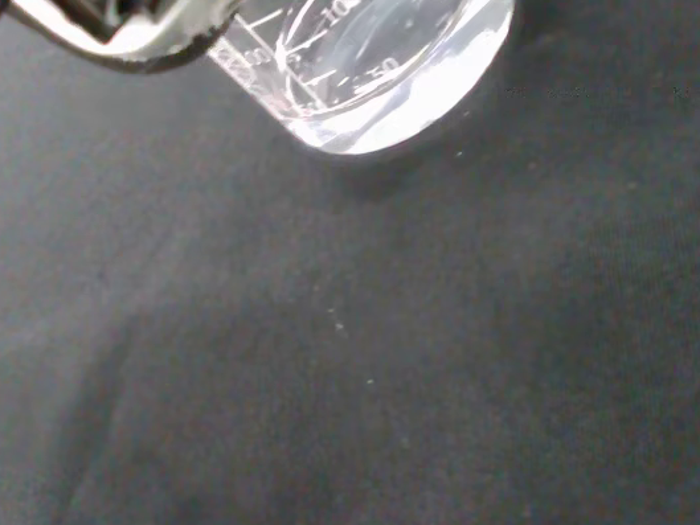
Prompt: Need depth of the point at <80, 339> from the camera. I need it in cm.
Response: 22.2 centimetres

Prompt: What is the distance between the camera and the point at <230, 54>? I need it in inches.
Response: 6.9 inches

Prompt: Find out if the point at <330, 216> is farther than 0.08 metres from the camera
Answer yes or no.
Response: Yes

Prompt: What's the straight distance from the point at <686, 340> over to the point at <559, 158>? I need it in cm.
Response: 4.7 centimetres

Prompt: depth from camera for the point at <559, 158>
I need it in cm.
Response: 15.8 centimetres

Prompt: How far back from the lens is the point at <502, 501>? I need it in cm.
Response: 13.0 centimetres

